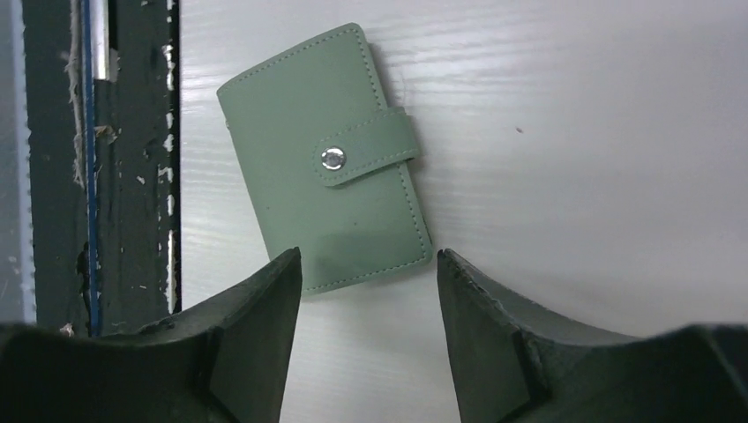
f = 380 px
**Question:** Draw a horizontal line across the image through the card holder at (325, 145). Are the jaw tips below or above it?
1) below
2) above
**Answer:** 1) below

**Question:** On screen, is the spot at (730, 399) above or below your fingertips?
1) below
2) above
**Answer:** 1) below

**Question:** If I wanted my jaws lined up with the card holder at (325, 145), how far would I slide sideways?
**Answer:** left 1.7 cm

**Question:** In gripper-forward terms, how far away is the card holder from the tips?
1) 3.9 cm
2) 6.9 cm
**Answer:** 1) 3.9 cm

